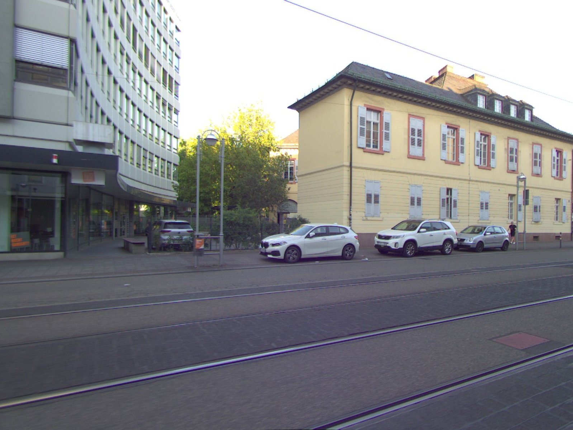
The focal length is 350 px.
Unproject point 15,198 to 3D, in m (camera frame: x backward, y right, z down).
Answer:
(-26.94, -19.73, -1.13)

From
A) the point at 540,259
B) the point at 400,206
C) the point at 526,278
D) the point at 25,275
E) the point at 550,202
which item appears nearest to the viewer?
the point at 526,278

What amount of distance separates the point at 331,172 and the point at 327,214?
2.35 meters

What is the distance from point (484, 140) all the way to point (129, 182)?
28940 mm

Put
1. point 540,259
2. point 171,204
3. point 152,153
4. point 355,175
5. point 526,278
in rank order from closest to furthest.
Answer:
1. point 526,278
2. point 540,259
3. point 355,175
4. point 152,153
5. point 171,204

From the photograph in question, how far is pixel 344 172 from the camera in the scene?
19401 mm

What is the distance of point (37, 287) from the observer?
838 cm

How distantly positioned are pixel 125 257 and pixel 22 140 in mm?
5384

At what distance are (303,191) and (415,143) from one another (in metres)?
7.79

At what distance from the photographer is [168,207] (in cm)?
4502

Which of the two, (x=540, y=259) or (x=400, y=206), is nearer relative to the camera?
(x=540, y=259)

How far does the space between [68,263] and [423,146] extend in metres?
19.8

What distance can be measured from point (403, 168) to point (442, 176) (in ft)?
11.6

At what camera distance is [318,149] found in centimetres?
2146

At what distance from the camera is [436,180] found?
22.8m

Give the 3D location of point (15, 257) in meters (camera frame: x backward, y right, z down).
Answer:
(-13.02, -9.53, 1.46)

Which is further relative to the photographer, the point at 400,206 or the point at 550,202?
the point at 550,202

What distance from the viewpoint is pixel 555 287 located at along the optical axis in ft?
23.7

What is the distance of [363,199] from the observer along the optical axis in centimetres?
1997

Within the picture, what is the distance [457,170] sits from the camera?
78.1 ft

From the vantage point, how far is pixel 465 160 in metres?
24.2

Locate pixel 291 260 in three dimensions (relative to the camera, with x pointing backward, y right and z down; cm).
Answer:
(-1341, 22, 167)

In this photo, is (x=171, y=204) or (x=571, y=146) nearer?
(x=571, y=146)
